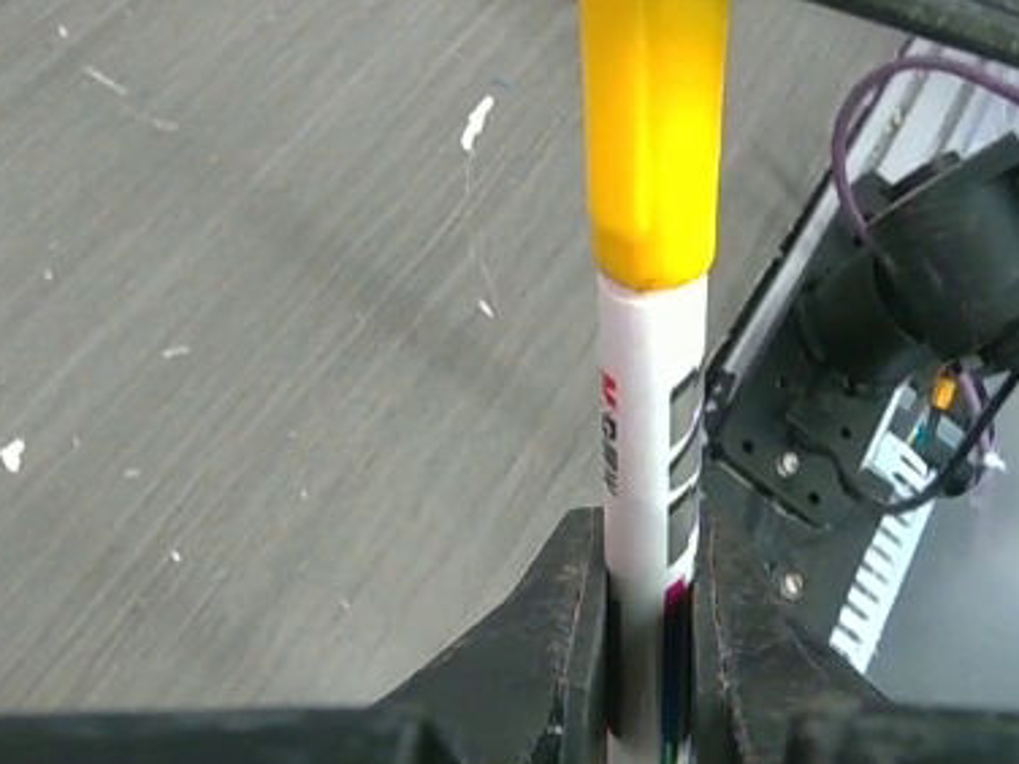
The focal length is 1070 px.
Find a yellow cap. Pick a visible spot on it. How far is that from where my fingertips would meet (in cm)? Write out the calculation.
Where the fingertips would meet: at (641, 535), depth ≈ 14.9 cm
Yellow cap: at (651, 23), depth ≈ 7.9 cm
Forward = object depth - fingertip depth = 7.9 - 14.9 = -7.0 cm
Right of the fingertips ≈ 0.2 cm
Down from the fingertips ≈ -4.6 cm
Distance = √(forward² + right² + down²) = √((-7.0)² + 0.2² + (-4.6)²) = 8.4 cm
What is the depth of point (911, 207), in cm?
41.0
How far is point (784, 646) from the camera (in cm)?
9.6
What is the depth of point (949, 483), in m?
0.538
